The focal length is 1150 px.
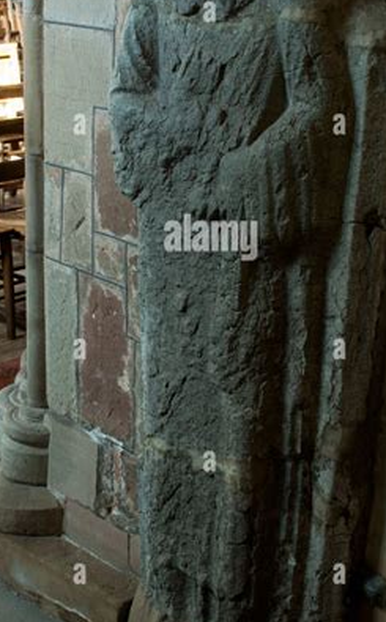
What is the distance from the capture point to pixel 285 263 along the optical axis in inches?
81.5

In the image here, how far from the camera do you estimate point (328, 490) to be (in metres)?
2.14

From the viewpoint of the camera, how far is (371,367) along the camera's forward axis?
6.84 ft

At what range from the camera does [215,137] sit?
81.8 inches

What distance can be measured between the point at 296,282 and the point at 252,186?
193 millimetres

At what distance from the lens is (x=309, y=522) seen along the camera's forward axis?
2197 mm

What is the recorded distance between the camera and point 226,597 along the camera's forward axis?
2288mm

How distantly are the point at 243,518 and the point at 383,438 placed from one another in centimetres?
31

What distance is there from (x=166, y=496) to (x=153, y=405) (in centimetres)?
19

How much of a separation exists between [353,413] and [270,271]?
0.98 ft

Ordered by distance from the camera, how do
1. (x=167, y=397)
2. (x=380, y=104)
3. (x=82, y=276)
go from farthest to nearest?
(x=82, y=276), (x=167, y=397), (x=380, y=104)

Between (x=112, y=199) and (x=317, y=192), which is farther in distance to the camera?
(x=112, y=199)

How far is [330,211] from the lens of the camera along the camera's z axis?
2004 mm

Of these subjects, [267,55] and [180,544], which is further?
[180,544]

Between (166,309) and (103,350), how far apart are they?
1.61 feet

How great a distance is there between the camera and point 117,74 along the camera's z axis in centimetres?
223

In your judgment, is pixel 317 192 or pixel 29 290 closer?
pixel 317 192

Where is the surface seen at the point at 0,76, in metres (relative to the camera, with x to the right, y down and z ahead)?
(-0.97, -1.18, 5.77)

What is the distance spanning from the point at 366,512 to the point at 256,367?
36 centimetres

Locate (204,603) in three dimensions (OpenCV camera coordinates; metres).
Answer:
(0.02, 0.60, 2.38)

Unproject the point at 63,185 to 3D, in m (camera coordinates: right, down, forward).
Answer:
(-0.30, -0.30, 2.72)

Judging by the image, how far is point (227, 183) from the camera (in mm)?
2060

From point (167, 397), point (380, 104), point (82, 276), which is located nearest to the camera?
point (380, 104)
